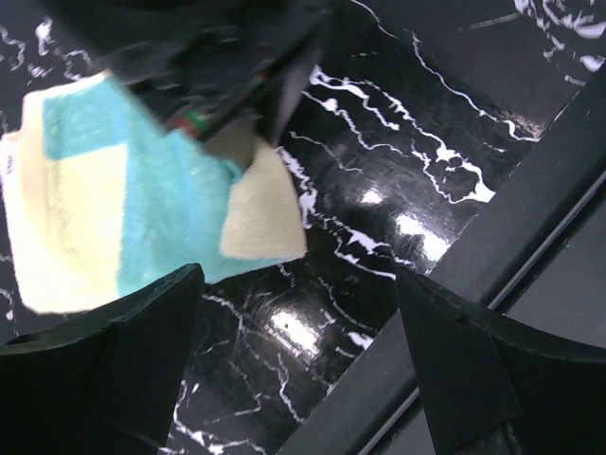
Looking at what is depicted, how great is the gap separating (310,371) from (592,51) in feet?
0.751

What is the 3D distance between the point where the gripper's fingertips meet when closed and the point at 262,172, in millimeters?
65

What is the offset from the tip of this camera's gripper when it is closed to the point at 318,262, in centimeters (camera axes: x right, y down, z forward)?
(1.0, -0.1, 6.6)

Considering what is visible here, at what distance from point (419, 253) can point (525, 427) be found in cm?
14.2

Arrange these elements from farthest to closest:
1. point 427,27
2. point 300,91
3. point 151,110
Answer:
point 427,27 → point 300,91 → point 151,110

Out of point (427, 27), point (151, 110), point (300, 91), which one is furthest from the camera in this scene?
point (427, 27)

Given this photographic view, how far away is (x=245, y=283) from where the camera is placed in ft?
0.730

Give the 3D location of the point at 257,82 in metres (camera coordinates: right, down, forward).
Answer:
(-0.014, -0.043, 0.106)

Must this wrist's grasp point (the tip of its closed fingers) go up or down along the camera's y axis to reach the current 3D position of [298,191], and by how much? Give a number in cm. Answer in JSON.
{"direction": "up", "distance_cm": 4.2}

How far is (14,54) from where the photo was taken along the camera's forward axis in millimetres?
245

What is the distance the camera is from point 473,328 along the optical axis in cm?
8.7

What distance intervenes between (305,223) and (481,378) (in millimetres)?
144

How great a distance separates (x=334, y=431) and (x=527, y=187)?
0.176 metres

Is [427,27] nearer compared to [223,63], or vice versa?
[223,63]

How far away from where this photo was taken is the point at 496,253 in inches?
7.86

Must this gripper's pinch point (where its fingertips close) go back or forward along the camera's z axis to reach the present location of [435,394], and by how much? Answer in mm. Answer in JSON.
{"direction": "back", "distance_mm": 38}

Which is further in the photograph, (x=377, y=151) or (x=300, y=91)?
(x=377, y=151)

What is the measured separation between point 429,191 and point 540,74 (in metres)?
0.083

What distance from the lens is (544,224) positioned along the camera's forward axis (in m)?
0.196

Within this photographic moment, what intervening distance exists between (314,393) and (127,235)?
0.144 meters

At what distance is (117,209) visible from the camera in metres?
0.217

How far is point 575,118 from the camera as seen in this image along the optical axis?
191 mm

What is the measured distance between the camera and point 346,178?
21.1 cm

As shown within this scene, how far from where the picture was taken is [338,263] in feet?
0.698

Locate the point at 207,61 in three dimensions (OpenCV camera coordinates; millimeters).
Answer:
(-26, -46, 101)

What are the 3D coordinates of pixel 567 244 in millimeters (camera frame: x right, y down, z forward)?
(138, 7, 192)
